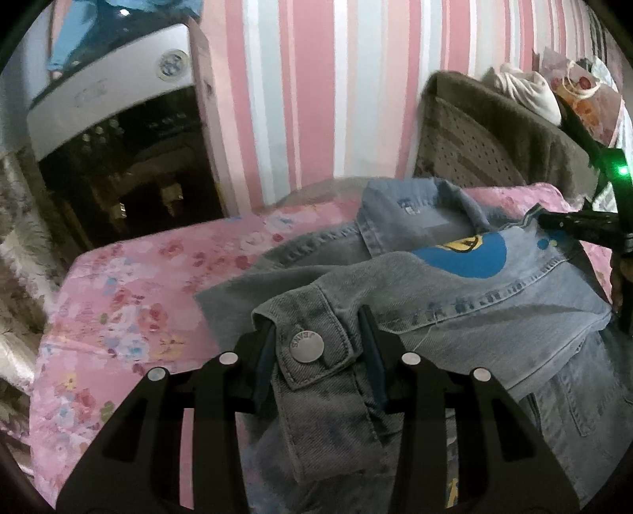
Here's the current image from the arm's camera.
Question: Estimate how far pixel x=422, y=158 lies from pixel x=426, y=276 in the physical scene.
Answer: About 0.810 meters.

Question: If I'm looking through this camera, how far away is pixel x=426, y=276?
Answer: About 0.136 meters.

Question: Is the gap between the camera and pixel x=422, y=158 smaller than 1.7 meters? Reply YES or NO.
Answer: YES.

